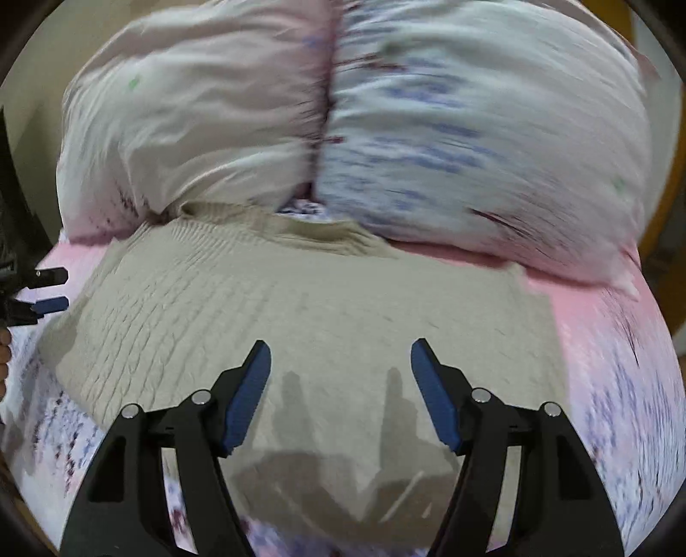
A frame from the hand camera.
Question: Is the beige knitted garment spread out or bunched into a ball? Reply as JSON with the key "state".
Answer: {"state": "spread out"}

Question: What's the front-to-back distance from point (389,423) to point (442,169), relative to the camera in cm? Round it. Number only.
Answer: 6

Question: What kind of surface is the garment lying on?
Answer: It is lying on a bed covered with a pink, white and purple patterned sheet.

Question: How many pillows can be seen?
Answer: Two pillows

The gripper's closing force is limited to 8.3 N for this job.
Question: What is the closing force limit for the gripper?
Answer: 8.3 N

